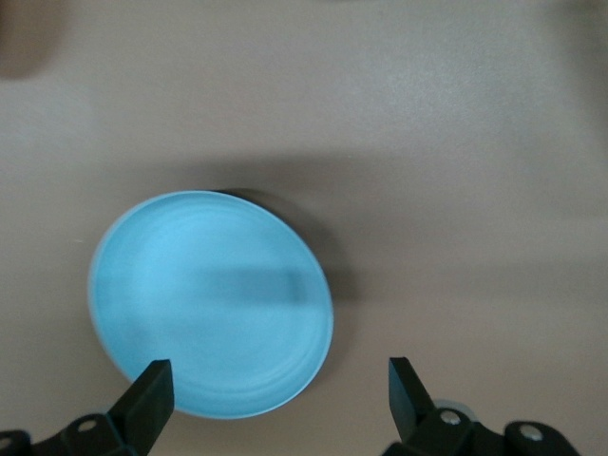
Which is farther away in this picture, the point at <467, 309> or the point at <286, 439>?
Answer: The point at <286, 439> is farther.
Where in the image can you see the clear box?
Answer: No clear box in view, so I can't say.
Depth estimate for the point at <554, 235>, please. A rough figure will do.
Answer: Maybe 27 cm.
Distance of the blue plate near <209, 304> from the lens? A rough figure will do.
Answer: Depth: 32 cm.
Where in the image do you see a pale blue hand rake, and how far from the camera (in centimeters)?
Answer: This image doesn't seem to have a pale blue hand rake in it.
